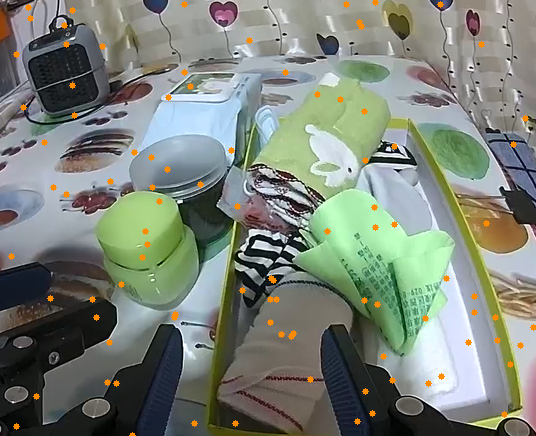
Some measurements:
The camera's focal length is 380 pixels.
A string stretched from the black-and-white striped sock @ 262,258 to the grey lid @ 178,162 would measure 9.6 cm.
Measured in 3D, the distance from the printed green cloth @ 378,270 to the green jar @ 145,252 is 12.2 cm.
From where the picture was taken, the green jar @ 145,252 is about 19.6 cm away.
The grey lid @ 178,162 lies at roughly 25.6 cm from the camera.
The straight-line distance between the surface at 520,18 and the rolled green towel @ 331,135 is 61.8 cm.
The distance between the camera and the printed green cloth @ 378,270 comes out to 17.9 cm.
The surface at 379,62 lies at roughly 56.5 cm from the camera.
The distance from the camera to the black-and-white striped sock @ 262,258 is 21.0 cm.
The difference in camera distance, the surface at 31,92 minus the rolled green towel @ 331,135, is 44.0 cm.
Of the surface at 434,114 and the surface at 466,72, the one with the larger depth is the surface at 466,72.
